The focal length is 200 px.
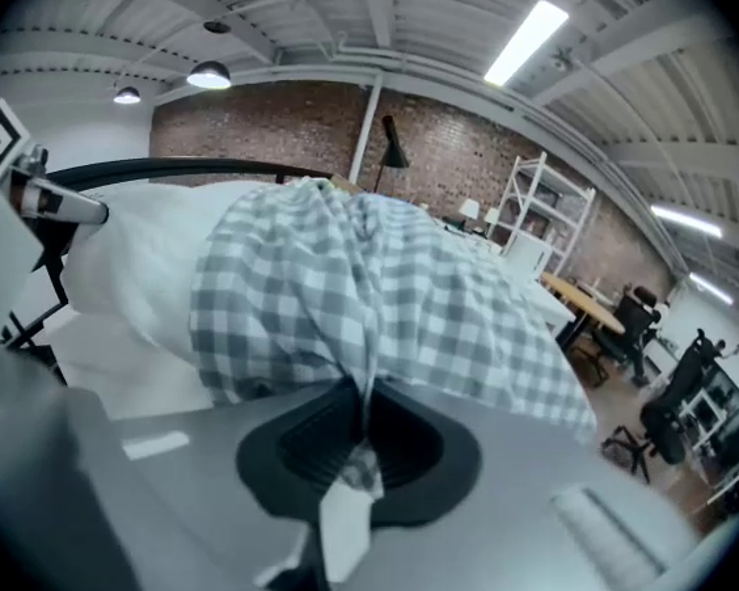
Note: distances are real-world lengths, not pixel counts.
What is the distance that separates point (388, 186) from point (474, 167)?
4.102 feet

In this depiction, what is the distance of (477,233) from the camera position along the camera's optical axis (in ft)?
7.418

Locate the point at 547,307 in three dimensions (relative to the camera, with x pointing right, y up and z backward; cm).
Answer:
(77.9, -6.1, -70.4)

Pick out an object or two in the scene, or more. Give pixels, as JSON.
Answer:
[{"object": "checked pillowcase", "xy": [374, 286]}]

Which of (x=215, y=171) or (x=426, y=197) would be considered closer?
(x=215, y=171)

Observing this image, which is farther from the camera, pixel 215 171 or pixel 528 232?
pixel 528 232

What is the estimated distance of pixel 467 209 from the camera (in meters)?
1.898

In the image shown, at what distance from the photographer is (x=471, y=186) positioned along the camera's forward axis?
2.362 metres

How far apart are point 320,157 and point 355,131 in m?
0.646

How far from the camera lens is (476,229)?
235.6 cm

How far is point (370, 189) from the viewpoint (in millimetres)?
2621

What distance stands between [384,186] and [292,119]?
181.7 centimetres

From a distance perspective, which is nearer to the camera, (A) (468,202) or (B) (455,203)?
(A) (468,202)

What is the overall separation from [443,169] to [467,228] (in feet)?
3.002

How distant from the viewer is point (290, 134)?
2.378 m

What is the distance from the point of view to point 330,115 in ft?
7.189

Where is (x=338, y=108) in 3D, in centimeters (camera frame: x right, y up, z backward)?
(-42.5, 265.9, -212.0)

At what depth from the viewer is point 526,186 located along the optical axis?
214.0cm
